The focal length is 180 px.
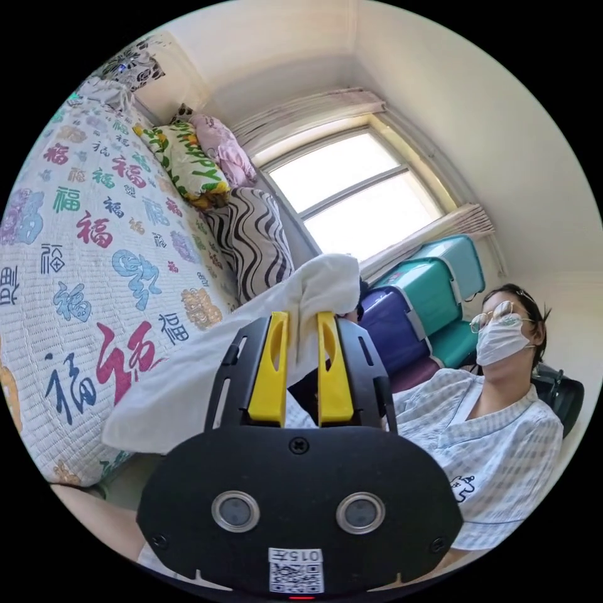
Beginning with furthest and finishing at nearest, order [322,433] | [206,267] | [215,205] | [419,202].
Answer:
[419,202], [215,205], [206,267], [322,433]

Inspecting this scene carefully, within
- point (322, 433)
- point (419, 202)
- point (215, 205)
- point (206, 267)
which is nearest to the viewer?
point (322, 433)

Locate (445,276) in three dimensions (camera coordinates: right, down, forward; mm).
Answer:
(1063, -239, 1062)

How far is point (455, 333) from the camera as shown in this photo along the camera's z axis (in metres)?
1.09

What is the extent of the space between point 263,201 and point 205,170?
2.107 feet

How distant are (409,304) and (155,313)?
1374 millimetres

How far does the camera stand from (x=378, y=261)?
1653 millimetres

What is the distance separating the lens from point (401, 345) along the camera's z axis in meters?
1.10

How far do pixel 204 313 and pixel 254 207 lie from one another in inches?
40.30

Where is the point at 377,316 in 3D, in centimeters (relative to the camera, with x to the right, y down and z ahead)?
(49.3, 5.6, 112.3)

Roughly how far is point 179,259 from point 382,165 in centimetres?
307.2

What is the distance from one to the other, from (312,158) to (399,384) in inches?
121.19

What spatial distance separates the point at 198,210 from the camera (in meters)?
1.36

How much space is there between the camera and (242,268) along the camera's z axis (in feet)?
3.88

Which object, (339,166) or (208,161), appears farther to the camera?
(339,166)

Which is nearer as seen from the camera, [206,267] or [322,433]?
[322,433]

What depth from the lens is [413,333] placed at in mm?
1092

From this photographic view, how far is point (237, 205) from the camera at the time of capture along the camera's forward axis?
1288 millimetres

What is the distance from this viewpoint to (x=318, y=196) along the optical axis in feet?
7.12

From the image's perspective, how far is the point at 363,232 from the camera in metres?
2.17

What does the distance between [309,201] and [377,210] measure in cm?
96.7

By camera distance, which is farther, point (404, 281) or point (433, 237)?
point (433, 237)

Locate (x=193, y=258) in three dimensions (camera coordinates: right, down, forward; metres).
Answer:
(-0.676, -0.301, 0.927)
